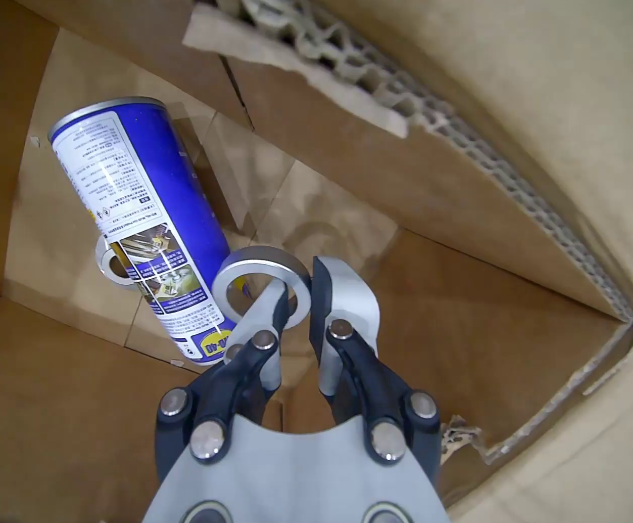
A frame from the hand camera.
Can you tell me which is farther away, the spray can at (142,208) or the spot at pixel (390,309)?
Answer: The spot at pixel (390,309)
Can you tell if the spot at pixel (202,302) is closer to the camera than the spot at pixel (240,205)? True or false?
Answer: True
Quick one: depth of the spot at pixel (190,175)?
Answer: 14.1 centimetres
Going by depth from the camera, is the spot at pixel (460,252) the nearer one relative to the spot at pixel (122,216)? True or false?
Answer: False
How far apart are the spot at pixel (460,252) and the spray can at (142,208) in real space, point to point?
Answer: 19.2 centimetres
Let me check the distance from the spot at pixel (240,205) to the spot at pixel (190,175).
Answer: 5.4 centimetres
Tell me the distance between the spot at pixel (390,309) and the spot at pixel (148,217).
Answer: 17.5 centimetres
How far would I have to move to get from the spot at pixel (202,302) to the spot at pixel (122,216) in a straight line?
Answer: 6.5 centimetres
